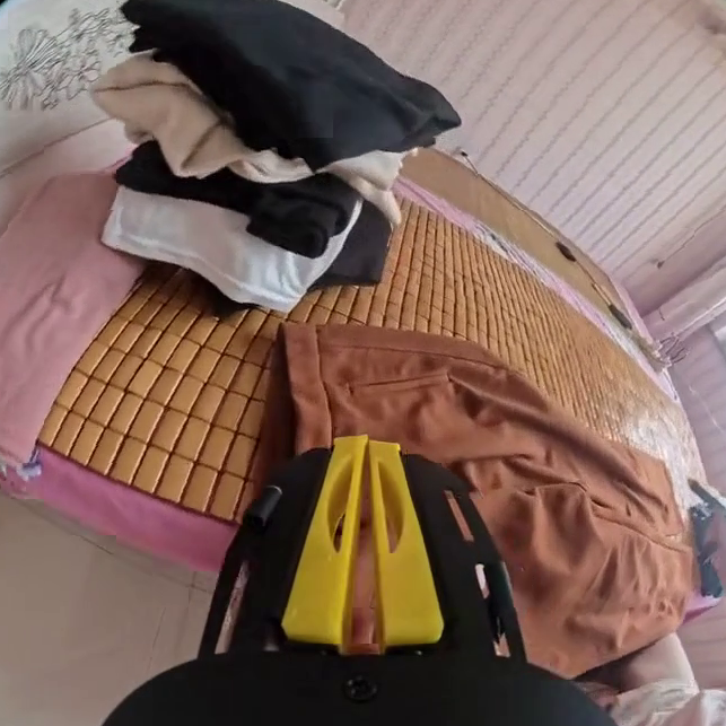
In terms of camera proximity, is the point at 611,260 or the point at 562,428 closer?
the point at 562,428

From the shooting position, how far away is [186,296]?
0.397m

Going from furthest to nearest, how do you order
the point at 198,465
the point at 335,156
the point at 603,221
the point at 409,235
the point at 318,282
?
the point at 603,221, the point at 409,235, the point at 318,282, the point at 198,465, the point at 335,156

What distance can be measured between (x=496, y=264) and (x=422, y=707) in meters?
1.009

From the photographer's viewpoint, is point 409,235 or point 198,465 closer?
point 198,465

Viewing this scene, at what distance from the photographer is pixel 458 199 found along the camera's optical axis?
1167mm

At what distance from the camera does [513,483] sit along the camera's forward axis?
1.232 ft

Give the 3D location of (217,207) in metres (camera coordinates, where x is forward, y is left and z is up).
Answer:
(0.299, 0.148, 0.168)

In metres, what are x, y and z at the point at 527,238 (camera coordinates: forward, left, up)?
(1.286, -0.716, 0.587)

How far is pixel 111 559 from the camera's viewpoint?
539 mm

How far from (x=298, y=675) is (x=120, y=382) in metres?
0.366

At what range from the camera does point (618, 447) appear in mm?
603

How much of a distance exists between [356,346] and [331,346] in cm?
3.3

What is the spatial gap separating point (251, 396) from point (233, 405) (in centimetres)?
2.4

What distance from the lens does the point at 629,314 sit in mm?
1561

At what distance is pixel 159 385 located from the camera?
31.0cm

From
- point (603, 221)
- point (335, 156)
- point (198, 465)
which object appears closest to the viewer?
point (335, 156)

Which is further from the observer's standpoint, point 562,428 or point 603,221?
point 603,221

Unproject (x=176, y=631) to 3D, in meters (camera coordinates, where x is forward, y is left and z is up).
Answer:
(0.495, 0.467, -0.606)

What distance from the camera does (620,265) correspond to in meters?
1.965

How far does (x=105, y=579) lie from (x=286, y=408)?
0.737 metres

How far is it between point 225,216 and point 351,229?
0.160m

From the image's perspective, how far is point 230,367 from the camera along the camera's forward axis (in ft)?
1.176
